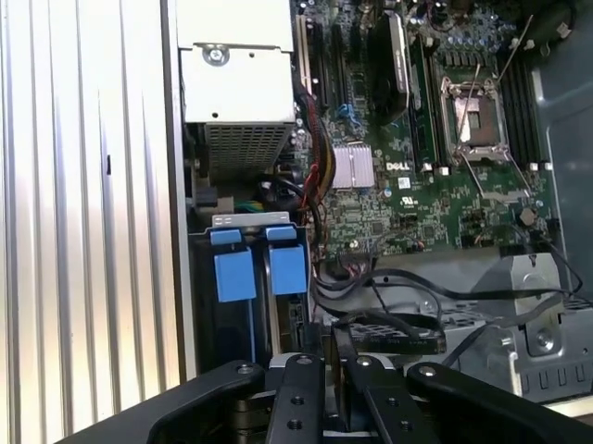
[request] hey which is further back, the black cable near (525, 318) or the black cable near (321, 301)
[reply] Between the black cable near (525, 318) and the black cable near (321, 301), the one lying at greater depth is the black cable near (321, 301).
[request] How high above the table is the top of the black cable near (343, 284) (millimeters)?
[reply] Measured up from the table, the highest point of the black cable near (343, 284) is at 38 mm.
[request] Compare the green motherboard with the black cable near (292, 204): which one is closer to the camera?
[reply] The nearer to the camera, of the green motherboard and the black cable near (292, 204), is the black cable.
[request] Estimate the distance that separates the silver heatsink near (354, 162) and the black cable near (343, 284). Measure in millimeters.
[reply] The silver heatsink near (354, 162) and the black cable near (343, 284) are 122 mm apart.
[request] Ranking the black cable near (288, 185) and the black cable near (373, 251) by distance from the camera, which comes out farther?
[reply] Between the black cable near (288, 185) and the black cable near (373, 251), the one lying at greater depth is the black cable near (373, 251).
